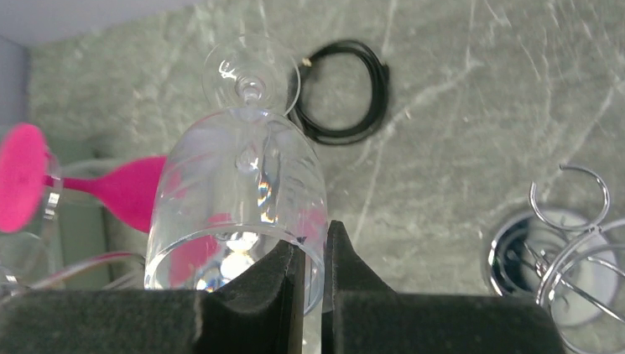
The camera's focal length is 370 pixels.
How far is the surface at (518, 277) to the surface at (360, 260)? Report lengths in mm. 429 mm
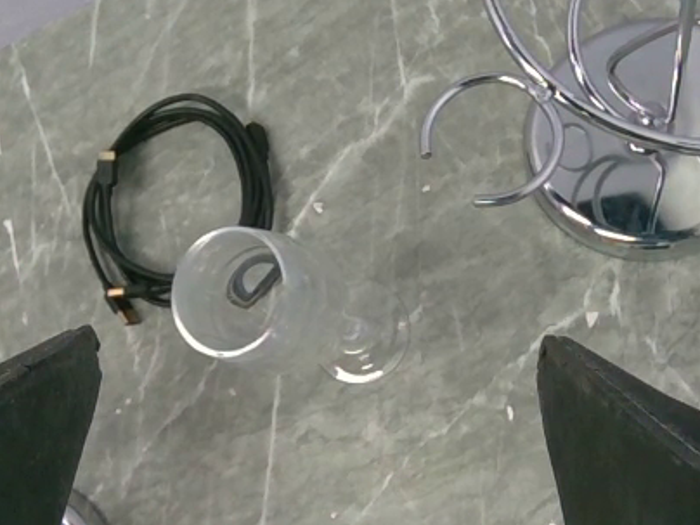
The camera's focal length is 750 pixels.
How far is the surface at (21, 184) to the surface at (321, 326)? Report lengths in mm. 372 mm
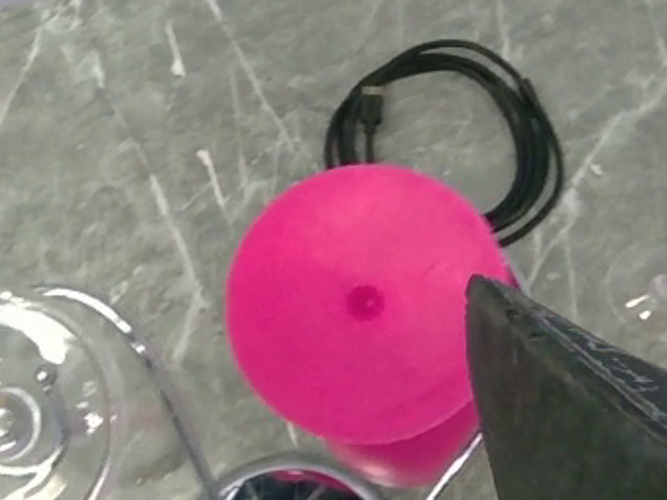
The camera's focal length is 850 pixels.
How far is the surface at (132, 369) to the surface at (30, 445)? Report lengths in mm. 351 mm
